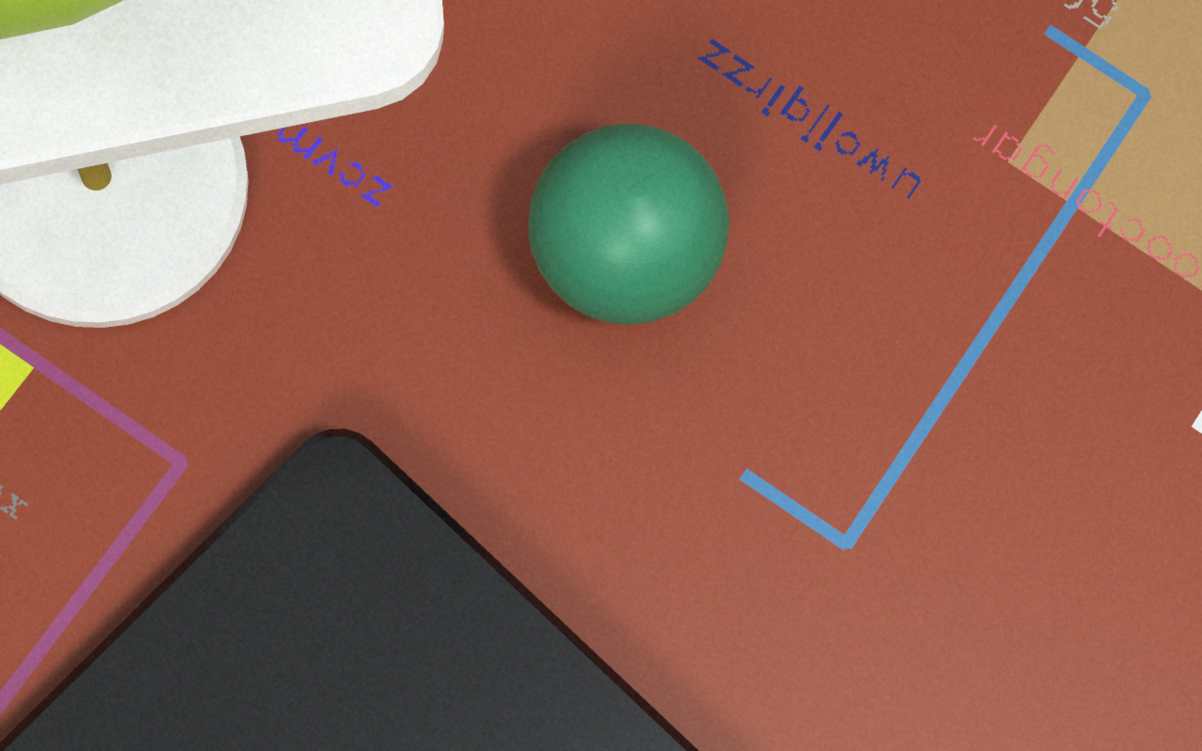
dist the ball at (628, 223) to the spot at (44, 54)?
136 mm
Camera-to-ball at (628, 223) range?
459 mm
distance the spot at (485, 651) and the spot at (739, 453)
68 mm
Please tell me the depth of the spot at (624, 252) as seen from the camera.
460 mm
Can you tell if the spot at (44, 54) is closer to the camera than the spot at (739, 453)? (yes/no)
yes
